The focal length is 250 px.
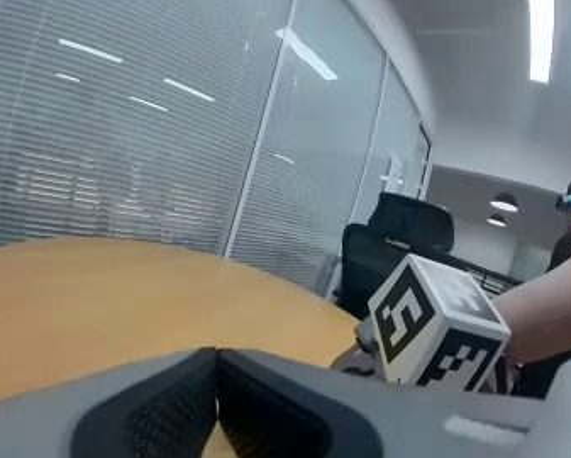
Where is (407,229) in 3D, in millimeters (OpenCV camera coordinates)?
(465, 4, 979)

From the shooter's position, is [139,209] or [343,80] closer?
[139,209]

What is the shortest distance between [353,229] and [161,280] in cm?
86.0

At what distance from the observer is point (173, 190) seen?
90.7 centimetres

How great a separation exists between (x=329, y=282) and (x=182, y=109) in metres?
1.716

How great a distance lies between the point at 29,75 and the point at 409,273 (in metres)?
0.975

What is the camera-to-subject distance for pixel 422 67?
261.2 cm

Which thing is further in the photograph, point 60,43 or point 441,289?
point 60,43

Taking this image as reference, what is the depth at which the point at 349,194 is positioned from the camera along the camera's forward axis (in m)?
1.925

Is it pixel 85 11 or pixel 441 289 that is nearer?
pixel 441 289

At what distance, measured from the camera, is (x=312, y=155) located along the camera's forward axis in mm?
1468

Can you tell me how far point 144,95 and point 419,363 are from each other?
0.963 m

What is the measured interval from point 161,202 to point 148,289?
48.6 centimetres

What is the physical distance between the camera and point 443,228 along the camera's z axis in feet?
3.024

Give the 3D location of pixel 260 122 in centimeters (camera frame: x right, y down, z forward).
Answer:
(-10.2, -48.7, 112.5)

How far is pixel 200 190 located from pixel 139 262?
17.98 inches

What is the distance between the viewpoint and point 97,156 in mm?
662

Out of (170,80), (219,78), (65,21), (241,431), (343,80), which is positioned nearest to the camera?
(241,431)

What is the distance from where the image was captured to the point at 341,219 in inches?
76.21

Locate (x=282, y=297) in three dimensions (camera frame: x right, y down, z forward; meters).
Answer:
(-0.006, 0.202, 0.751)

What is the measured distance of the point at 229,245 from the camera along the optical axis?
3.879ft

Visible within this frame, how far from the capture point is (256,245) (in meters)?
1.330

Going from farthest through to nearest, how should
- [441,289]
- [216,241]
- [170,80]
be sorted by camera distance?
[216,241] > [170,80] > [441,289]
